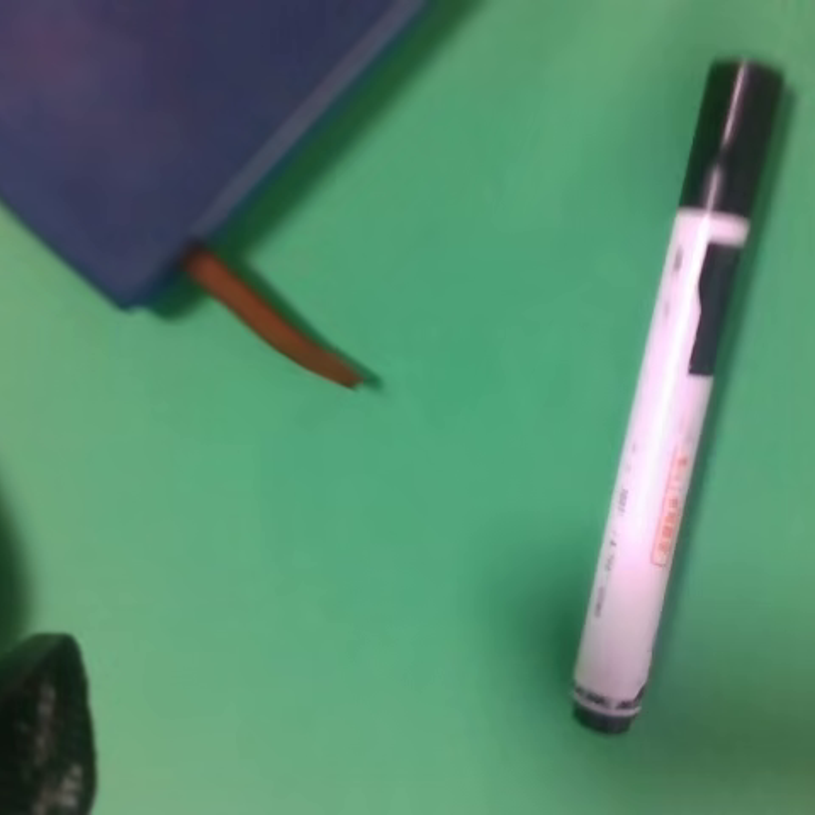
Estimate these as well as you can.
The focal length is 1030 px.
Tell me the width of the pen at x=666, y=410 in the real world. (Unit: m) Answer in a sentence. The physical width of the pen at x=666, y=410 comes out to 0.015 m.
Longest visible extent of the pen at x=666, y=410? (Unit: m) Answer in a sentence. Measured along its longest side, the pen at x=666, y=410 is about 0.147 m.
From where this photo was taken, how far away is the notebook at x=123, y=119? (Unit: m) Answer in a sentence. The image puts the notebook at x=123, y=119 at a depth of 0.220 m.
